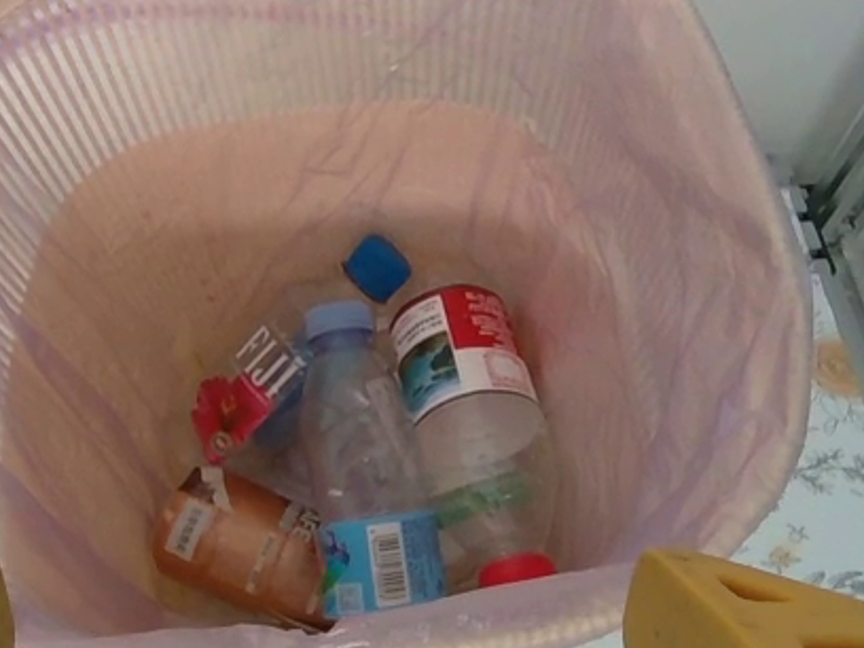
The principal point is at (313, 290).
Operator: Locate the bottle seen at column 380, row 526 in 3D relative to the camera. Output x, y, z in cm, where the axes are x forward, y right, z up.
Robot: (34.4, 2.8, -9.7)
